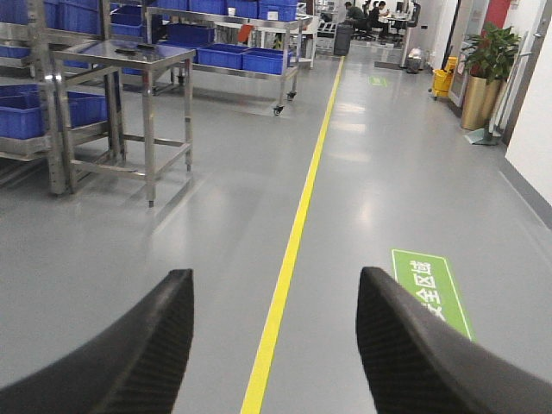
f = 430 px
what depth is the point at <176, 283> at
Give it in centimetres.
Somewhere near 10.3 centimetres.
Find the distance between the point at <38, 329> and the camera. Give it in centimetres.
I'd estimate 148.8 centimetres.
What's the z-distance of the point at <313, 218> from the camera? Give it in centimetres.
Approximately 240.1 centimetres.
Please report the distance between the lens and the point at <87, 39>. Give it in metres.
The depth is 2.515 metres.
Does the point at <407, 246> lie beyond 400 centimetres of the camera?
no
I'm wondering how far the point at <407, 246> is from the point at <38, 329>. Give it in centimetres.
I'd say 169.0 centimetres.
